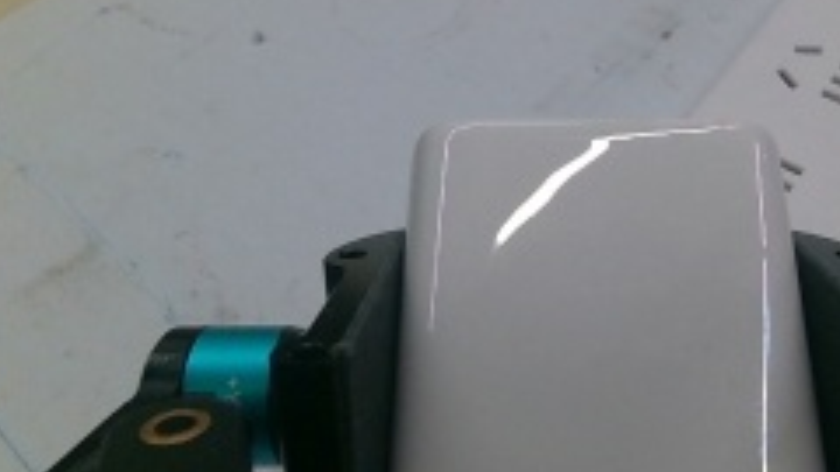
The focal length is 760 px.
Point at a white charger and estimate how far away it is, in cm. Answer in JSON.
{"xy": [610, 421], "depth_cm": 9.0}
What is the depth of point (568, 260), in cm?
9.8
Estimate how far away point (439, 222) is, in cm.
10.6
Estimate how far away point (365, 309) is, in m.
0.09
